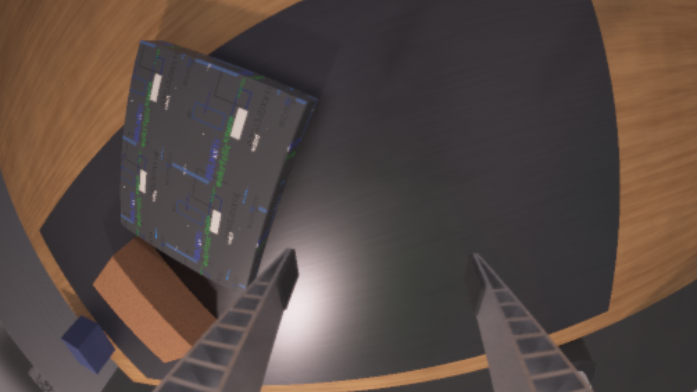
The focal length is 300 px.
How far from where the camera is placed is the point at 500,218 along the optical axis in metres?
0.179

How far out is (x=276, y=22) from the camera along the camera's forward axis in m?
0.155

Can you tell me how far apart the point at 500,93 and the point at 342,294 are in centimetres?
17.8

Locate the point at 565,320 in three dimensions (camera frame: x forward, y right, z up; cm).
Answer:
(20.2, 19.4, -11.1)

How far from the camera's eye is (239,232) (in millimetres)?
185

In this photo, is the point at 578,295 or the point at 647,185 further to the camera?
the point at 578,295

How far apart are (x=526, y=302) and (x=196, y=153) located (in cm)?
26.4

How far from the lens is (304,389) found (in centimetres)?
29.0

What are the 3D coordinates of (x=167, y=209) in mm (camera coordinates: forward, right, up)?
(189, -131, -7)

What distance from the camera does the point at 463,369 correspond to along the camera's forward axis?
0.790 feet

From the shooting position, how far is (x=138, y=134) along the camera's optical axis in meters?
0.170

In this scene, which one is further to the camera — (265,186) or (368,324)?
(368,324)

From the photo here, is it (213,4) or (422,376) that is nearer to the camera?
(213,4)

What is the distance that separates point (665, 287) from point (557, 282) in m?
0.162

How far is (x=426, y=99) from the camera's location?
6.28 inches

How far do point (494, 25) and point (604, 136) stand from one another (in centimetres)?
10.4

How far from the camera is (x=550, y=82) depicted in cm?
14.1
